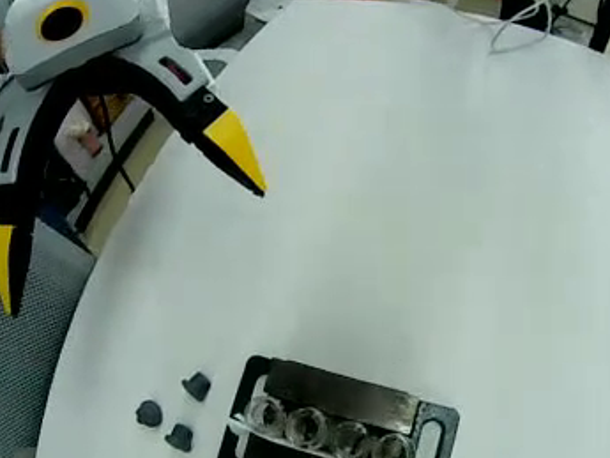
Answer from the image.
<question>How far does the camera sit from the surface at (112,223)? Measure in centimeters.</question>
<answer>133.6 cm.</answer>
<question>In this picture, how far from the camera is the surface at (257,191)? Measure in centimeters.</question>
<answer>Around 20.2 cm.</answer>
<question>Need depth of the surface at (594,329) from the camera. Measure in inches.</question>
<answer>About 7.8 in.</answer>
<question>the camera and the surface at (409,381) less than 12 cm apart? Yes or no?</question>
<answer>No.</answer>
